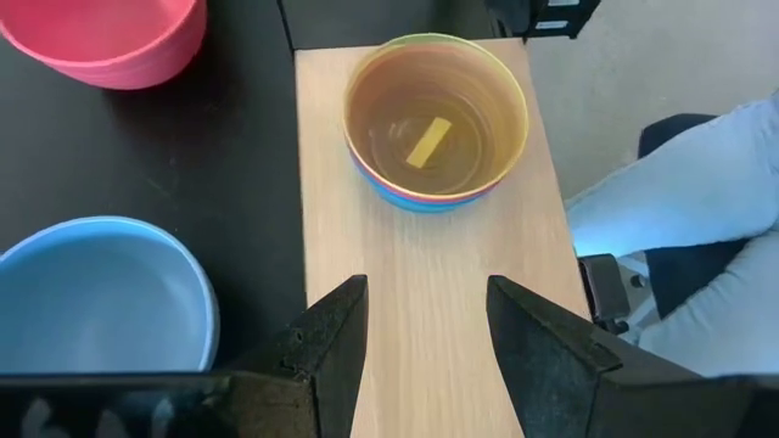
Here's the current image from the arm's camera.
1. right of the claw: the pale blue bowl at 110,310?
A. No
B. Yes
A.
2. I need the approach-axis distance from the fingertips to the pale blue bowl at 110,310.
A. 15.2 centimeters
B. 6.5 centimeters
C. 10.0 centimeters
A.
